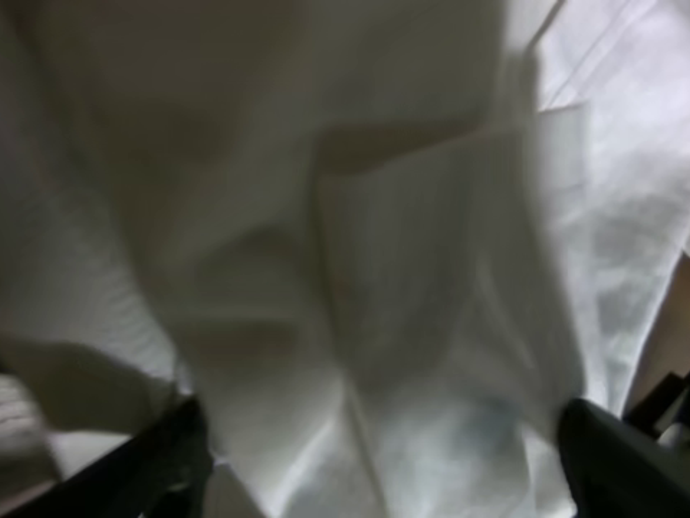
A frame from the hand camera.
Prompt: Estimate, in the real 3D scene, the distance from the surface at (x=460, y=262) to the surface at (x=3, y=380).
Response: Roughly 9.4cm

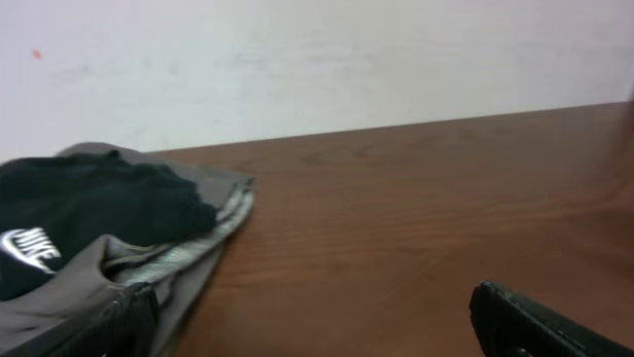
Prompt: Estimate, in the real 3D scene, the distance from the surface at (x=521, y=75) to the surface at (x=294, y=275).
Response: Roughly 70.4cm

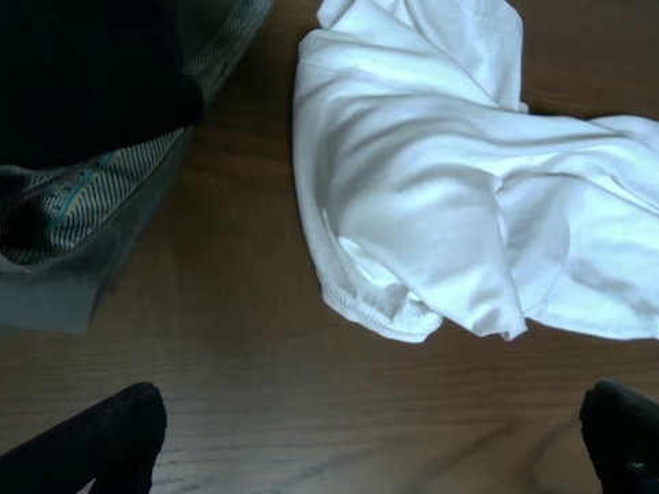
Prompt: Estimate, in the real 3D scene, the distance from the surface at (x=302, y=261) to the surface at (x=142, y=69).
Response: Roughly 14.9cm

